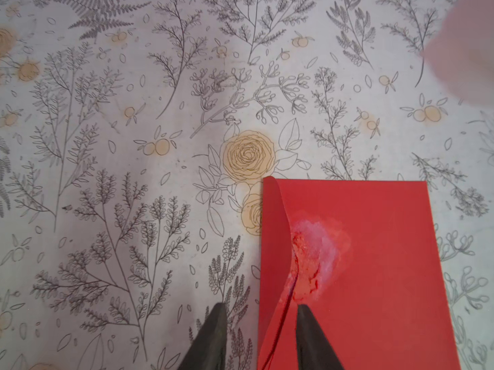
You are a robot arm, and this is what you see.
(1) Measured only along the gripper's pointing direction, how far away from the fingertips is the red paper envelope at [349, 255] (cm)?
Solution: 4.1
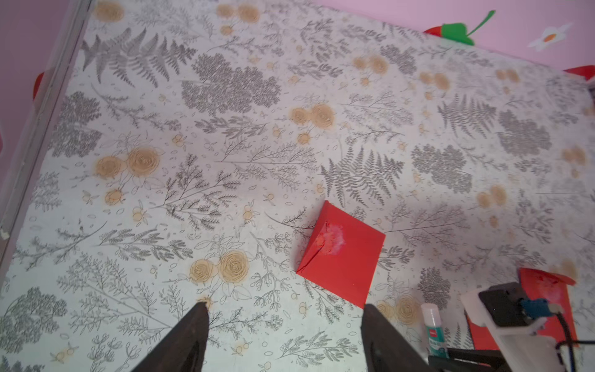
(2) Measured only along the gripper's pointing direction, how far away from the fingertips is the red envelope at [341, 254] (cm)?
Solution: 15.9
